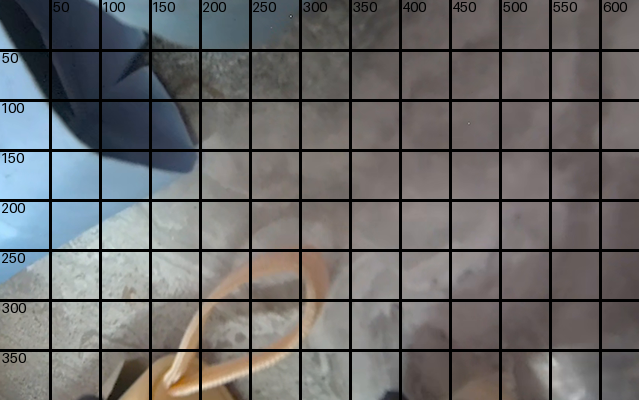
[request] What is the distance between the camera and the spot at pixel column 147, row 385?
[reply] 0.126 metres
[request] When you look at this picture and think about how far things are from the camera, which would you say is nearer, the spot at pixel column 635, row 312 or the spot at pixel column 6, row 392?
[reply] the spot at pixel column 635, row 312
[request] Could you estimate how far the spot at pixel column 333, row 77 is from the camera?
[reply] 0.093 metres
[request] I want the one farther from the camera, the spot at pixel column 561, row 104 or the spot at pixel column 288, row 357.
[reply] the spot at pixel column 288, row 357
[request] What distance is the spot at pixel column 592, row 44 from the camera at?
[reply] 0.072 metres
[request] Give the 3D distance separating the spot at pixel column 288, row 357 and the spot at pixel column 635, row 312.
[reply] 0.069 metres
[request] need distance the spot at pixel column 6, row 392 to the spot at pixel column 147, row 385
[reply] 0.182 metres
